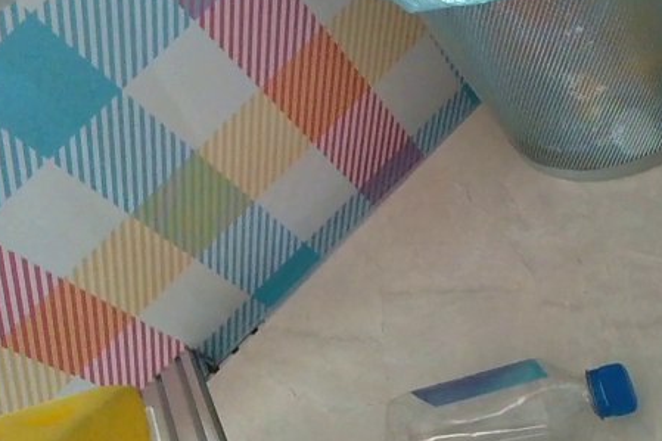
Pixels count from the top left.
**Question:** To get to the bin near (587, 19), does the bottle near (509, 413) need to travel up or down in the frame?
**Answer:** up

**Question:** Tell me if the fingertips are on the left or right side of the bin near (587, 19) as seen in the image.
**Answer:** left

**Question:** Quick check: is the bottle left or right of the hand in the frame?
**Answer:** right

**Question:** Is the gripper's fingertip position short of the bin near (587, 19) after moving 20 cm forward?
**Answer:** yes

